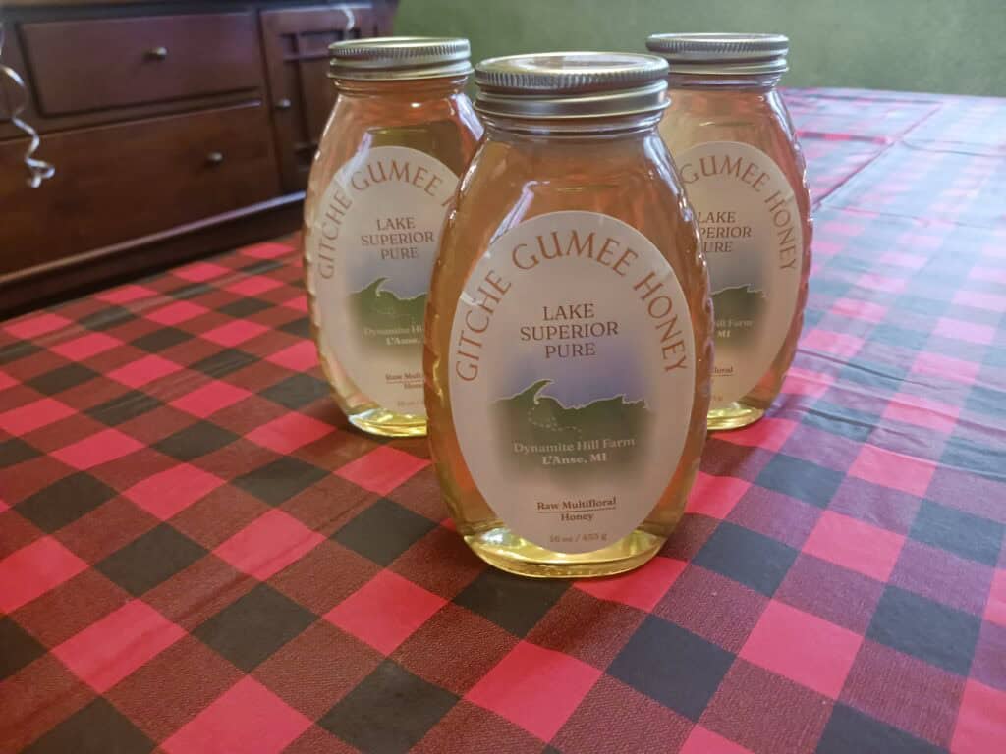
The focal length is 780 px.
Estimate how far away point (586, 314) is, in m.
0.197
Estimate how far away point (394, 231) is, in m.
0.272
